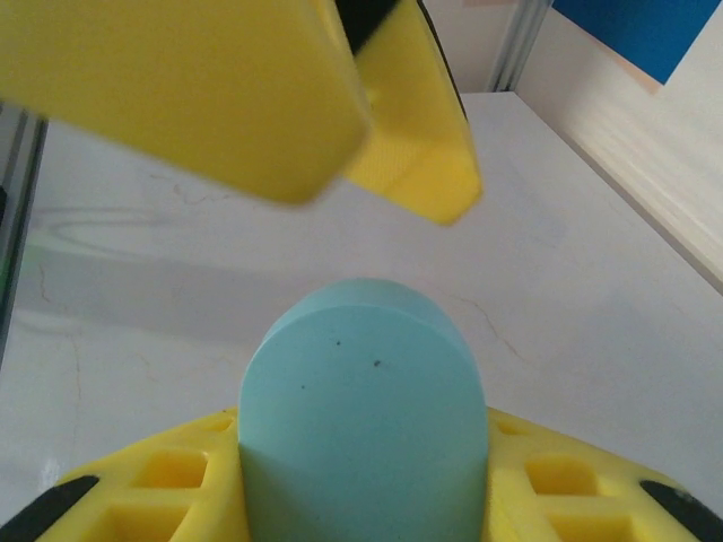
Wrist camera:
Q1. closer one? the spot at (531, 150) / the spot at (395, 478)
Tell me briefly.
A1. Should be the spot at (395, 478).

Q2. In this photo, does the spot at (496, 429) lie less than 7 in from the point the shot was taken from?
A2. yes

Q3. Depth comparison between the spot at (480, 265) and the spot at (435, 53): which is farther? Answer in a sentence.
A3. I think the spot at (480, 265).

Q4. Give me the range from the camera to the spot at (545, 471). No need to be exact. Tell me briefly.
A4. 3 in.

